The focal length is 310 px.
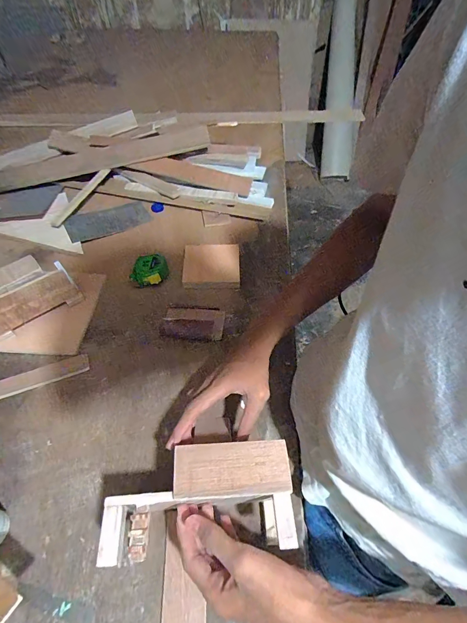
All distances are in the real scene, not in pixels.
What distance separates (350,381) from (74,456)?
395mm

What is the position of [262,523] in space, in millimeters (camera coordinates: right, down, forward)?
(37, 269, 398)

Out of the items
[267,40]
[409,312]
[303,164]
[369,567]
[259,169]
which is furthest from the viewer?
[303,164]

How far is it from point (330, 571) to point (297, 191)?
2095mm

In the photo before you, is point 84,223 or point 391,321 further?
point 84,223

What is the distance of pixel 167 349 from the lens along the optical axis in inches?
21.55

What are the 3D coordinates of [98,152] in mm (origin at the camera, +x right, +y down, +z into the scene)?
(-354, -415, 822)

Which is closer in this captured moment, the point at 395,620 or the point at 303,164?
the point at 395,620

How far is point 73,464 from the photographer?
44.2 centimetres

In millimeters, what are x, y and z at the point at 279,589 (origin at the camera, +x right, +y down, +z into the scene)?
(37, 223, 252)

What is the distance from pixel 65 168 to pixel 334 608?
1011 millimetres

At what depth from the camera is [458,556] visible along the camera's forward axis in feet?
0.957

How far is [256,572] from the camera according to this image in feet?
0.848

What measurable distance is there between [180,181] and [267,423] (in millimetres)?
647

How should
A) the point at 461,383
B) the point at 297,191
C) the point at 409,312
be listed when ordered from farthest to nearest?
the point at 297,191, the point at 409,312, the point at 461,383

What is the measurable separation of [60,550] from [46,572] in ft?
0.075

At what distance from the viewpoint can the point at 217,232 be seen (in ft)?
2.403

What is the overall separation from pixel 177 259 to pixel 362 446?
54.0 centimetres

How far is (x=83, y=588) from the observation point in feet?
1.194

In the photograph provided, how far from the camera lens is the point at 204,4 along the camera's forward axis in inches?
72.87

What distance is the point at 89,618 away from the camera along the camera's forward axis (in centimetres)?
34.9

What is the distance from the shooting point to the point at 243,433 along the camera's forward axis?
1.303 ft

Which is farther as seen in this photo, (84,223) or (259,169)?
(259,169)
